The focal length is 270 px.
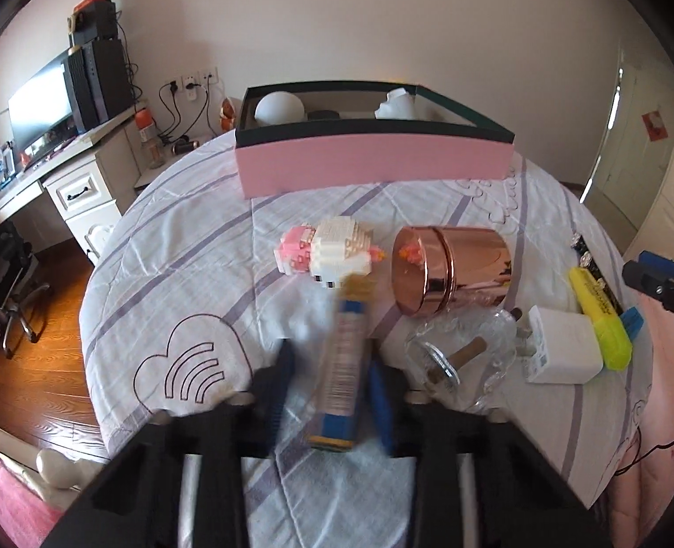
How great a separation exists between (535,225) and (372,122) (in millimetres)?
173

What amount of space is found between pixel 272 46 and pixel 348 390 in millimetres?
1347

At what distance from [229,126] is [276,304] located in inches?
47.04

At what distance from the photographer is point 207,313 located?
0.430 feet

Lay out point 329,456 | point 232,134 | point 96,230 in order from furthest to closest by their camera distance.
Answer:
point 96,230 → point 232,134 → point 329,456

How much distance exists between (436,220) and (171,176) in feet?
0.869

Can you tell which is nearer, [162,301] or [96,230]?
[162,301]

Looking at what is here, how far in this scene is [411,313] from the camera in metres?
0.129

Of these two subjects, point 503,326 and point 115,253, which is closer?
point 503,326

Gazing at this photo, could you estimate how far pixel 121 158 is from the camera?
710 mm

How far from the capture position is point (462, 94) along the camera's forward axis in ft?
3.983

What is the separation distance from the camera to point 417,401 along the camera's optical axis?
0.077 metres

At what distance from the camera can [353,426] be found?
0.088 meters

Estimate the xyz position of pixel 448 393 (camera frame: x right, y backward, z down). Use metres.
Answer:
(0.048, -0.102, 0.051)

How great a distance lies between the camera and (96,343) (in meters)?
0.112

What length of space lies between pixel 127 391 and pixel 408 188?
25.0cm

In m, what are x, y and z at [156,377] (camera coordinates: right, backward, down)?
(-0.088, -0.105, 0.051)

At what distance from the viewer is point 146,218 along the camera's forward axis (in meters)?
0.190

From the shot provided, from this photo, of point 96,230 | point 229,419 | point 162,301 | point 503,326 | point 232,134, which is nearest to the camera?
point 229,419

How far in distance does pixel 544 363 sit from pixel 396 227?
12.9 centimetres

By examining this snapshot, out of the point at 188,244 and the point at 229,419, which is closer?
the point at 229,419

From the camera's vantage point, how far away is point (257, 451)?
6.4cm

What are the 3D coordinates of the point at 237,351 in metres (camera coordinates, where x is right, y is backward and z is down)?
(-0.047, -0.119, 0.037)
